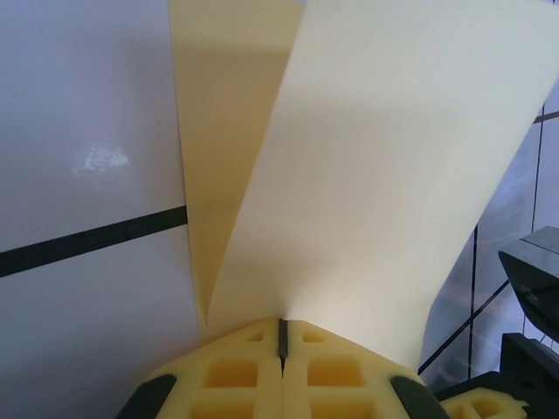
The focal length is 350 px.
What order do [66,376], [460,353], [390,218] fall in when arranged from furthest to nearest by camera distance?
[460,353]
[390,218]
[66,376]

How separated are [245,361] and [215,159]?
4.3 centimetres

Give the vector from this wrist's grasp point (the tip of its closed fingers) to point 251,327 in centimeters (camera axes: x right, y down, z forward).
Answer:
(-0.8, -0.6, -0.9)

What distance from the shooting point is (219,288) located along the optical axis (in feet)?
0.266

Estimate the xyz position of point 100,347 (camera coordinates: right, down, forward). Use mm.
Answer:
(-34, 26, 66)

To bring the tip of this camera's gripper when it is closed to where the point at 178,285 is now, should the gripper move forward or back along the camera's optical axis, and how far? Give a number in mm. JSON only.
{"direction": "back", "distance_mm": 19}

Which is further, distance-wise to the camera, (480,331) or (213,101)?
(480,331)

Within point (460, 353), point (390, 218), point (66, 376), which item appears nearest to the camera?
point (66, 376)

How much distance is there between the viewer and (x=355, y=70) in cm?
9.3

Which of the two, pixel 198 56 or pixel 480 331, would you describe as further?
pixel 480 331

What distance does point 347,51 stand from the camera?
0.090 metres

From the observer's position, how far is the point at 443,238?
152 mm

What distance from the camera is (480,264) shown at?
0.188 meters

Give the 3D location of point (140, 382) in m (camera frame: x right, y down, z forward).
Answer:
(-0.029, 0.036, 0.073)

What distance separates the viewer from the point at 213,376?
7.1cm

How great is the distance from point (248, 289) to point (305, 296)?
2.0 centimetres

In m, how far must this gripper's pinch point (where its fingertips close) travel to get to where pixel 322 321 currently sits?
0.018

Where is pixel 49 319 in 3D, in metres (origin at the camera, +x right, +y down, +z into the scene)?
(-0.040, 0.019, 0.060)

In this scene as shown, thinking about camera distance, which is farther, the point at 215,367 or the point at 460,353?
the point at 460,353

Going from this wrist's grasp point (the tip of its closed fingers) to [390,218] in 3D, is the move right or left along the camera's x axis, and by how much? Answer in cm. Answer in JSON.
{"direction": "right", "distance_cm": 3.7}

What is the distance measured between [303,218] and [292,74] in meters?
0.036

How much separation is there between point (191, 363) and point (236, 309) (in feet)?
0.064

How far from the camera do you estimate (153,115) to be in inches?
2.63

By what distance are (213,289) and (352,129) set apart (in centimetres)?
5.7

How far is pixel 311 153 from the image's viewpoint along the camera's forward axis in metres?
0.089

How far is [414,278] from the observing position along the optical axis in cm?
13.9

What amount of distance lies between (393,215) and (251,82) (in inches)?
2.73
